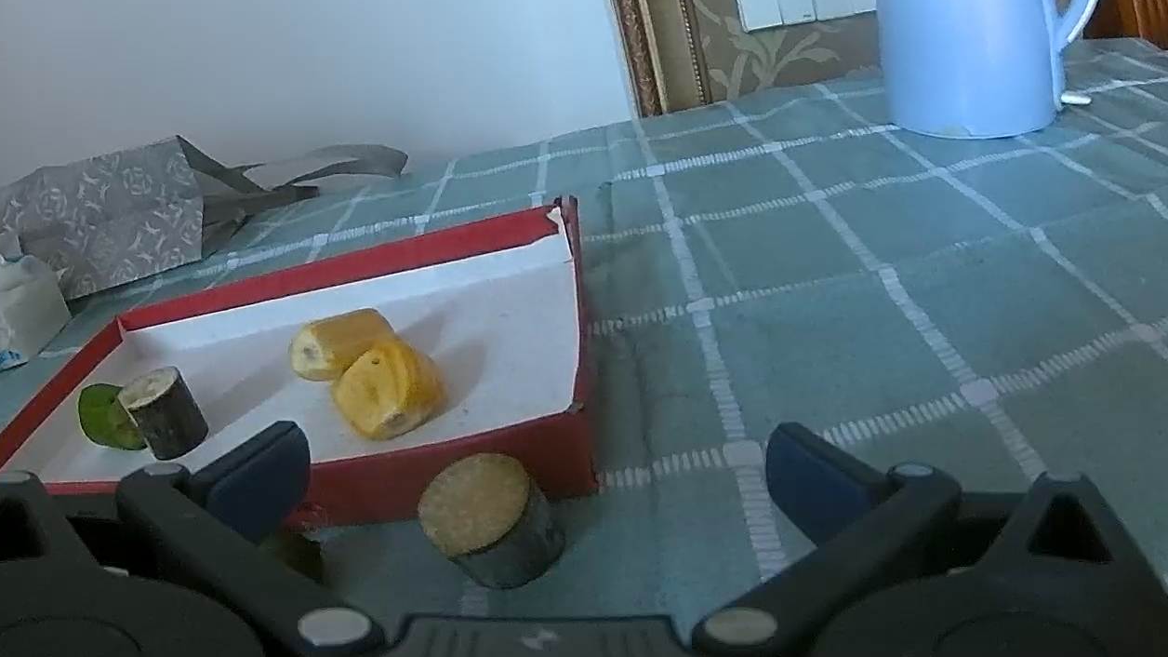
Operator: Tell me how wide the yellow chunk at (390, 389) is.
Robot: 4.4 cm
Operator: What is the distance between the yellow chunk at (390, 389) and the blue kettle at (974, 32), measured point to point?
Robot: 45.2 cm
